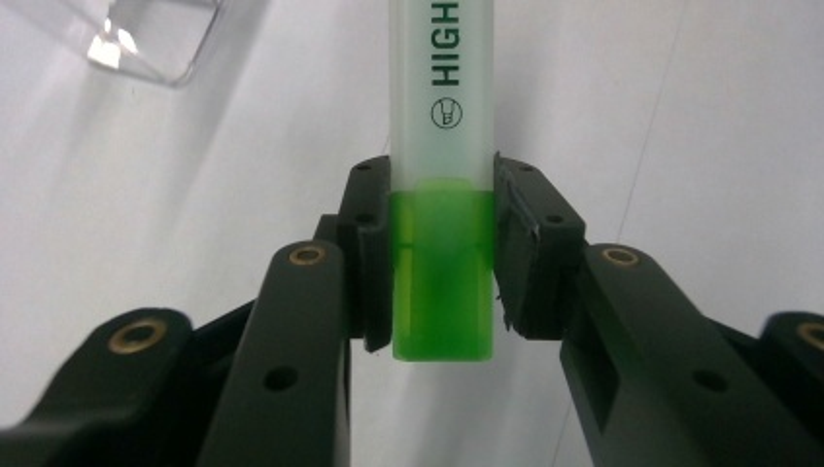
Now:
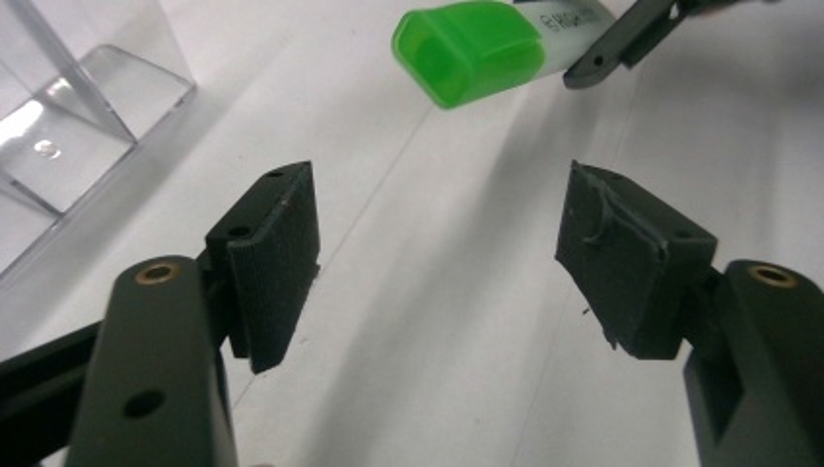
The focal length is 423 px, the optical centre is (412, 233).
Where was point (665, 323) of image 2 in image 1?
on the gripper
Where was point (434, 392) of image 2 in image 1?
[568, 70]
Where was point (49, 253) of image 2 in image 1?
[217, 41]
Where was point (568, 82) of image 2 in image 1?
moved
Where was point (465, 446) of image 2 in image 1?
[606, 106]
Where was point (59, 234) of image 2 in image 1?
[217, 25]
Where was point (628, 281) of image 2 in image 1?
on the gripper
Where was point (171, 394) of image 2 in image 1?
on the gripper
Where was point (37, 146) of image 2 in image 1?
out of view
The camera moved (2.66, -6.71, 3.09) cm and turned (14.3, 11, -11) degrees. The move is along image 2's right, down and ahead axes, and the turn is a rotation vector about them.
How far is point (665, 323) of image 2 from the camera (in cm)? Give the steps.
Same point in image 1: it moves with the camera, so can't triangulate
Depth: about 8.1 cm
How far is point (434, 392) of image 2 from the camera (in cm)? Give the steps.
Same point in image 1: (568, 70)
Lens distortion: small
Without the rotation = (568, 70) rotated by (-14.3, -11, 11) degrees = (491, 209)
Parallax in y = 209 - 392 = -183 px
Pixels from centre = 209 - 233 = -24 px
Depth = (focal length * move down - pixels from centre * move ahead) / parallax = (423 * (-6.71) - (-24) * 3.09) / (-183) = (-2838.33 - (-74.16)) / (-183) = -2764.17 / (-183) = 15.1 cm
